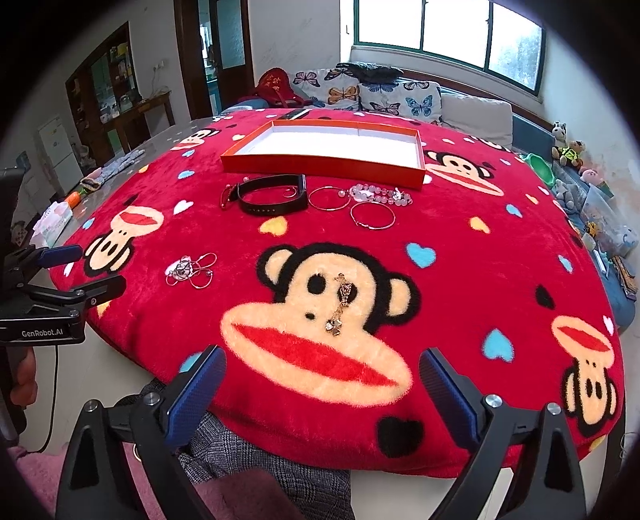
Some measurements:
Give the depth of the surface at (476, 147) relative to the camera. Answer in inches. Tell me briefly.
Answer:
The surface at (476, 147) sits about 17.5 inches away.
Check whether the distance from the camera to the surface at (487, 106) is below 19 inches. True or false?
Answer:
false
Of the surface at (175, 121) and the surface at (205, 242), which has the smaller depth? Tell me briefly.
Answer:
The surface at (205, 242) is closer to the camera.
